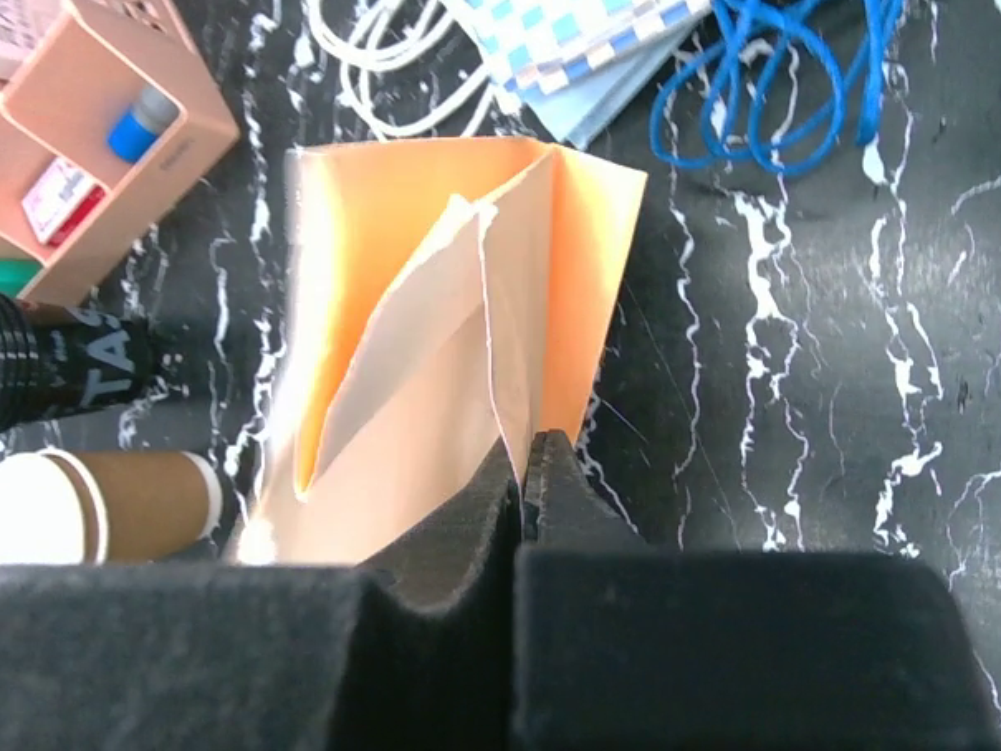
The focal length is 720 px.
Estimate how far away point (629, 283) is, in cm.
37.2
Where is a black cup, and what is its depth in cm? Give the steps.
Location: (23, 363)
Edges: (33, 303), (33, 419)
Apparent span = 419 − 303 = 116 px
True span ≈ 6.9 cm
Distance from the camera = focal length × true span ÷ apparent span = 720 × 6.9 ÷ 116 = 42.8 cm
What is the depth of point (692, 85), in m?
0.357
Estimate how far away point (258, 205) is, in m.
0.470
